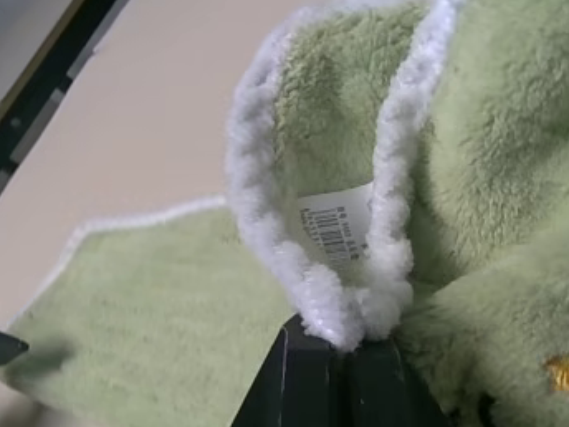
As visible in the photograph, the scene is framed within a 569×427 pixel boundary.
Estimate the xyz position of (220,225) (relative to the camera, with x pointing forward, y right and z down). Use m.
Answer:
(0.315, -0.031, 0.007)

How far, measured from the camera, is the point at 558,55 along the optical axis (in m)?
0.131

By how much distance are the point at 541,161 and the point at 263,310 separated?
0.142 metres

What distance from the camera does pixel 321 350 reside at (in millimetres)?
108

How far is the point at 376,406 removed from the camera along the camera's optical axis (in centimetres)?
9.3

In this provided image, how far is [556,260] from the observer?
117mm

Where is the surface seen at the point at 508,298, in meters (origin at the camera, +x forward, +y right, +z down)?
(0.115, 0.040, 0.015)

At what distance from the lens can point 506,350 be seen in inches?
4.42

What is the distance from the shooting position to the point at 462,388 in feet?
0.379

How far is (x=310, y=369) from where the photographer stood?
102mm

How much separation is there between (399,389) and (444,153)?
60 millimetres

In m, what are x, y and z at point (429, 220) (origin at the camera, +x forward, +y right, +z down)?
(0.142, 0.031, 0.002)

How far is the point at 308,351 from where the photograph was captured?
10.7 cm

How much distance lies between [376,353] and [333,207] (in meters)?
0.049

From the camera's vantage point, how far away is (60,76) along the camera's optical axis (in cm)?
142.5
